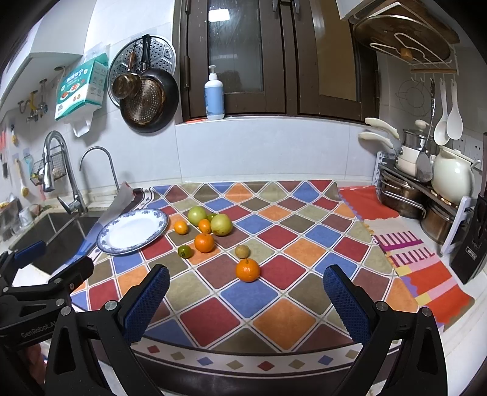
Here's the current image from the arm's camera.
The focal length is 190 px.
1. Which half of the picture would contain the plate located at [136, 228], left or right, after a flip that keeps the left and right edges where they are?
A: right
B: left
B
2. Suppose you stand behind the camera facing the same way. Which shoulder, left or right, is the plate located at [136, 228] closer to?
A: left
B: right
A
